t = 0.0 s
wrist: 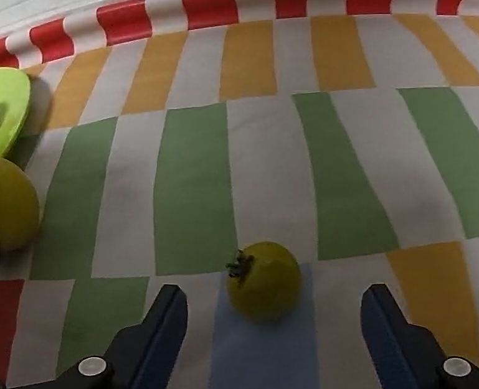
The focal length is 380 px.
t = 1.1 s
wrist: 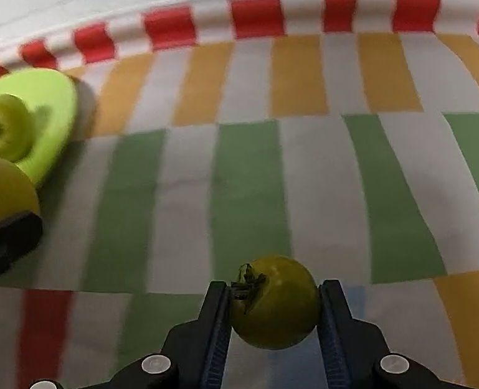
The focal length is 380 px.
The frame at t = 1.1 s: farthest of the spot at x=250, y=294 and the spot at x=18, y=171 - The spot at x=18, y=171.
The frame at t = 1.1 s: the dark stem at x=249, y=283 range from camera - 10.8 cm.
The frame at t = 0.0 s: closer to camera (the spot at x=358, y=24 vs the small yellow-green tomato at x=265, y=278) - The small yellow-green tomato at x=265, y=278.
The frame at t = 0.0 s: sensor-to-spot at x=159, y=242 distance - 17.3 cm.
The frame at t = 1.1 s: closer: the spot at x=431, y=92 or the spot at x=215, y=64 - The spot at x=431, y=92.
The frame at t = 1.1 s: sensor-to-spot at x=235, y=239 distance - 18.5 cm.
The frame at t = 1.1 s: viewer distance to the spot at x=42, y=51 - 31.3 cm.
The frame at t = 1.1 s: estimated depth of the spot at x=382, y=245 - 17.0 cm.
